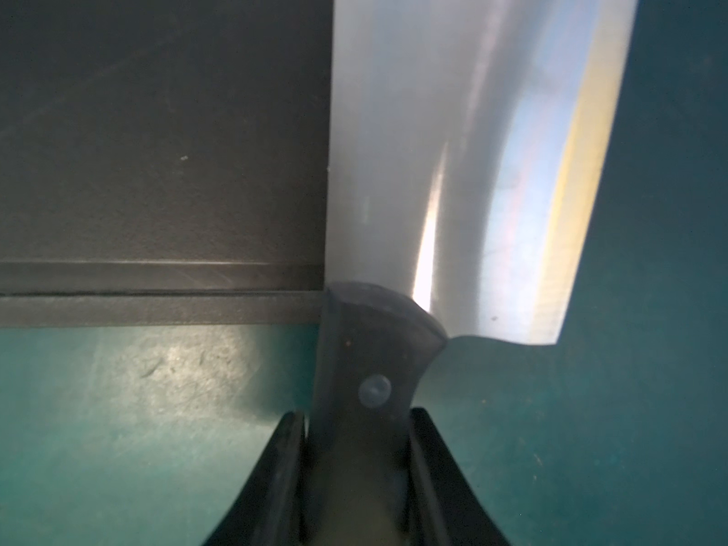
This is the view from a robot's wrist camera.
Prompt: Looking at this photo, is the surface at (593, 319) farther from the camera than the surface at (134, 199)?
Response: yes

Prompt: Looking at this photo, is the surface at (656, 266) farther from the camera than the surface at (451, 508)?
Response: yes

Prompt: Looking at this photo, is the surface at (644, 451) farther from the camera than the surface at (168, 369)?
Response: yes

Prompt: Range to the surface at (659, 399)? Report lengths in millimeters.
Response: 151 mm

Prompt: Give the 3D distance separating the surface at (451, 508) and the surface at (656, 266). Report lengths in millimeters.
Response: 138 mm

